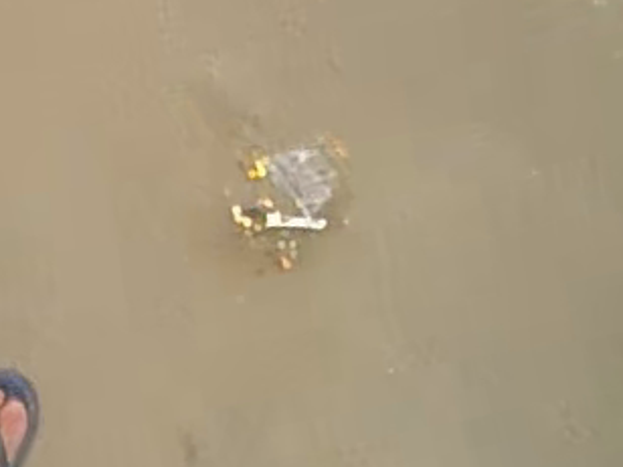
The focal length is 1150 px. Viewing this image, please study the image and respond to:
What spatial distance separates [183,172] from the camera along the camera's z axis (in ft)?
4.256

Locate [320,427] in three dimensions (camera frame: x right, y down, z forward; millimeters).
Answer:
(10, 221, 1330)

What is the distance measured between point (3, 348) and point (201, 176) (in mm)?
290

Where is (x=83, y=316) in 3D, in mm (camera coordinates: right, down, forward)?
(-255, 93, 1297)

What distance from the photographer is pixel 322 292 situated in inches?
51.62

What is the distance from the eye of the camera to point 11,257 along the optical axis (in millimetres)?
1275

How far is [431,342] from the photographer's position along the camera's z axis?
1333 mm

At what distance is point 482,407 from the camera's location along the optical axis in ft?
4.356

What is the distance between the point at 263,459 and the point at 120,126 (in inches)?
16.27

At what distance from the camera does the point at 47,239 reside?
4.189 ft

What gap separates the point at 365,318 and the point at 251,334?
0.426ft

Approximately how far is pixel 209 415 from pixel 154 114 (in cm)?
34.9

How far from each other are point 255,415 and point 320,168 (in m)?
0.292

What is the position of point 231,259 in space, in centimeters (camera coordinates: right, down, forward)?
(-8.9, 2.9, 129.1)

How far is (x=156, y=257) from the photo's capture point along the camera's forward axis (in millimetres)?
1287

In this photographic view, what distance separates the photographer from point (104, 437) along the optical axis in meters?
1.310

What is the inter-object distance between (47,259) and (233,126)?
255 millimetres

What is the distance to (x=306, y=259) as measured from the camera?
4.280ft
